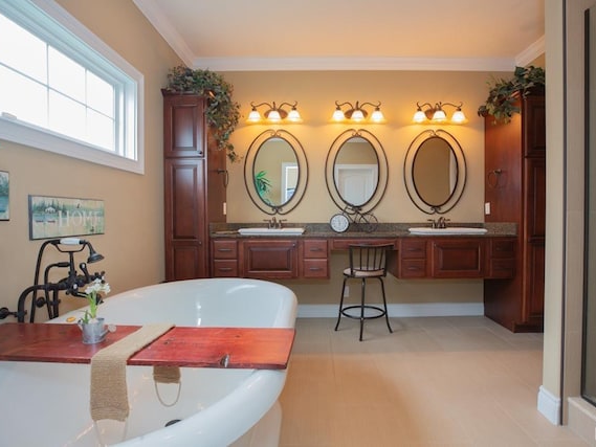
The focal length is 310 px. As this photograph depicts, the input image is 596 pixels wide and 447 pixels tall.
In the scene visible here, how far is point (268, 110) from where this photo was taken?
11.2ft

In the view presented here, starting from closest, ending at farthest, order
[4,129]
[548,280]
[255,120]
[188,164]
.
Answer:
[4,129], [548,280], [188,164], [255,120]

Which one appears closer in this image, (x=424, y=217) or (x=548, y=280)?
(x=548, y=280)

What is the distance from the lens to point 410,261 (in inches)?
113

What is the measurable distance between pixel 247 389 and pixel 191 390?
0.90 metres

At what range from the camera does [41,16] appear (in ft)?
5.23

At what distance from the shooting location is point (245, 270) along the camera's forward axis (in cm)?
286

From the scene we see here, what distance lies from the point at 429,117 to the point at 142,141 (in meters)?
2.81

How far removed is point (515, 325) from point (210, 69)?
401cm

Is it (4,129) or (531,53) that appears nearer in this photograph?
(4,129)

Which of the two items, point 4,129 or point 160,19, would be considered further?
point 160,19

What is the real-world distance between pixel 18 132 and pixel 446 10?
3.02 meters

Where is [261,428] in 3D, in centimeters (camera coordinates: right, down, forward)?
(-15, 85, 130)

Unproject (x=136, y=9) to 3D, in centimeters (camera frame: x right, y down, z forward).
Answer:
(-119, -158, 236)

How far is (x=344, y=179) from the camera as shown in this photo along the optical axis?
3423 mm

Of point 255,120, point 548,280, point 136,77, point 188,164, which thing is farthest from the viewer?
point 255,120

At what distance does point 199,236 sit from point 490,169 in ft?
9.97

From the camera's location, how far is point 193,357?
39.0 inches

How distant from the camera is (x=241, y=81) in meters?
3.41

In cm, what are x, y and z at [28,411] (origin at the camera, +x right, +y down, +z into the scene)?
(-97, 68, 117)

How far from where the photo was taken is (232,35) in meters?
2.93

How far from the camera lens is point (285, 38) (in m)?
2.97

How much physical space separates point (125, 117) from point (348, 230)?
225 cm
